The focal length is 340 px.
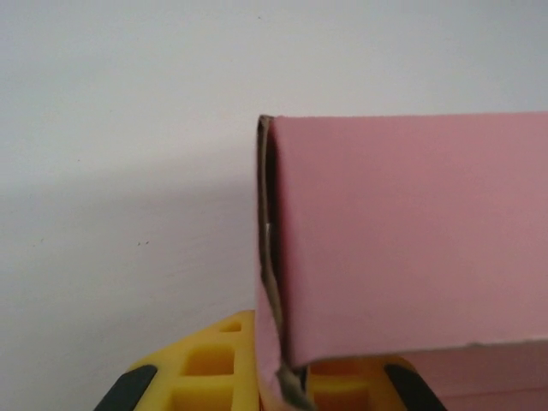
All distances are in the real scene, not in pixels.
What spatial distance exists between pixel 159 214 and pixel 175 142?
4.8 cm

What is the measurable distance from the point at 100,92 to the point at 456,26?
0.313 meters

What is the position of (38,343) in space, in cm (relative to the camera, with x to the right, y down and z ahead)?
(-8.8, 5.2, 12.5)

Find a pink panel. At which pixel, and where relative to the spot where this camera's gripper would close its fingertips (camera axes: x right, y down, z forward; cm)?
(411, 232), offset (2.0, -3.0, -4.1)

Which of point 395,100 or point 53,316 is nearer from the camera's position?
point 53,316

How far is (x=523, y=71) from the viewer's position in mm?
278

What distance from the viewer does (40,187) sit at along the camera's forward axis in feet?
0.535

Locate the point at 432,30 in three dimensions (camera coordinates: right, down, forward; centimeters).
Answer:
(14.6, -15.9, 30.1)

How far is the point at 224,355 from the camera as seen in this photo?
72 mm

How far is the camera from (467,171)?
5.7 cm

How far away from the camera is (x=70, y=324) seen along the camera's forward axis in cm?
13.0

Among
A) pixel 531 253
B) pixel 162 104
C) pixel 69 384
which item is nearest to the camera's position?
pixel 531 253

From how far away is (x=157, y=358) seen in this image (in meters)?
0.066

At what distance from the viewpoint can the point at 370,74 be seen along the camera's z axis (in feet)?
0.821

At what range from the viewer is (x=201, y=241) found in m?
0.157

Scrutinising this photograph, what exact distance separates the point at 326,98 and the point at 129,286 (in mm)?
169

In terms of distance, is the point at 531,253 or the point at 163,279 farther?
the point at 163,279

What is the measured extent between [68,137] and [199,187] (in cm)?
8.0
